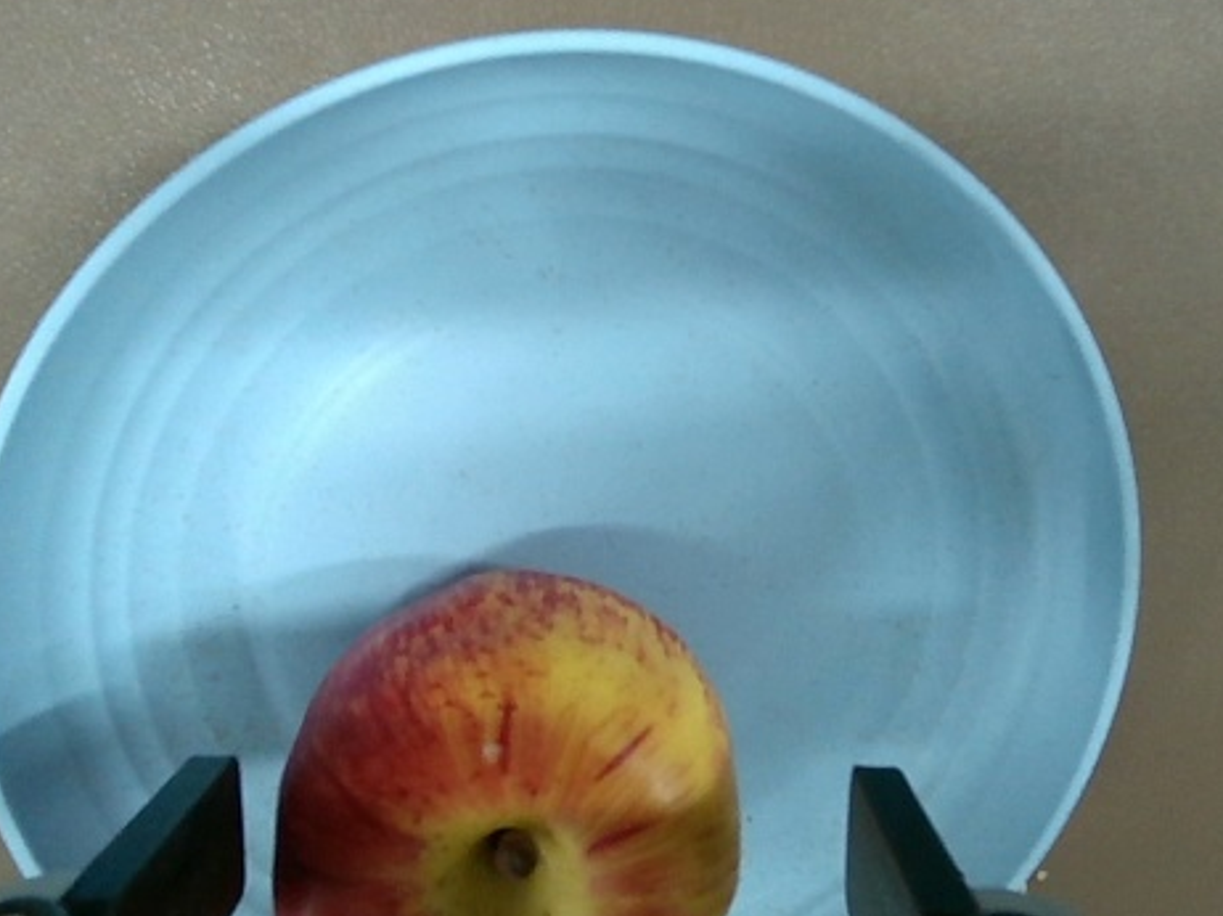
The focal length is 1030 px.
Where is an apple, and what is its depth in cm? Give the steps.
Location: (506, 829)
Opposite edges: (279, 815), (737, 815)
Apparent size = 737 - 279 = 458 px
Real size: about 6.4 cm
Distance from the camera = focal length * real size / apparent size = 1030 * 6.4 / 458 = 14.4 cm
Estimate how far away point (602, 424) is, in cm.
18.7
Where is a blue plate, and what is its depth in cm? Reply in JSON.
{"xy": [636, 313], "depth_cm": 18.3}
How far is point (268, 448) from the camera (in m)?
0.179
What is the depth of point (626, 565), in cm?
19.5
